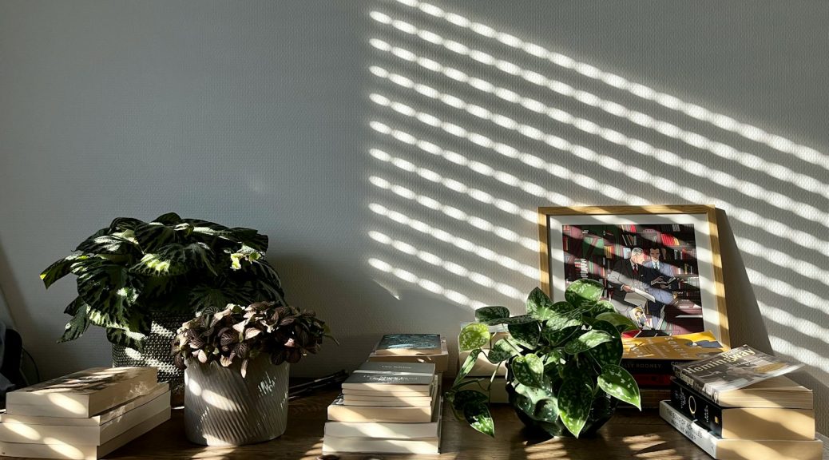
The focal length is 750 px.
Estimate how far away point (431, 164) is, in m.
1.30
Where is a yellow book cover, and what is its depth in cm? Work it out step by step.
Position in the image: (673, 347)
Endpoints: (624, 349), (726, 346)
Span in pixels = √((726 − 624)² + (349 − 346)²) = 102 px
Physical span ≈ 15.5 cm
Distance from the camera = focal length × physical span / span in pixels = 750 × 15.5 / 102 = 114.0 cm
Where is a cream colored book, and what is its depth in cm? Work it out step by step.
Position in the image: (82, 392)
Endpoints: (5, 407), (156, 377)
Span in pixels = √((156 − 5)² + (407 − 377)²) = 154 px
Physical span ≈ 19.1 cm
Distance from the camera = focal length × physical span / span in pixels = 750 × 19.1 / 154 = 93.0 cm
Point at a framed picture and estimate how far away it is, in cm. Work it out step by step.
Position in the image: (640, 263)
Endpoints: (540, 228), (723, 292)
Span in pixels = √((723 − 540)² + (292 − 228)²) = 194 px
Physical span ≈ 32.3 cm
Distance from the camera = focal length × physical span / span in pixels = 750 × 32.3 / 194 = 124.9 cm
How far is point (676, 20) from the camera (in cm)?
128.2
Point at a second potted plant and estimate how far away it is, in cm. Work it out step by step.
Position in the image: (242, 370)
Endpoints: (192, 441), (287, 307)
Span in pixels = √((287 − 192)² + (441 − 307)²) = 164 px
Physical span ≈ 20.5 cm
Distance from the camera = focal length × physical span / span in pixels = 750 × 20.5 / 164 = 93.8 cm
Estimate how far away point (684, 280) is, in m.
1.24
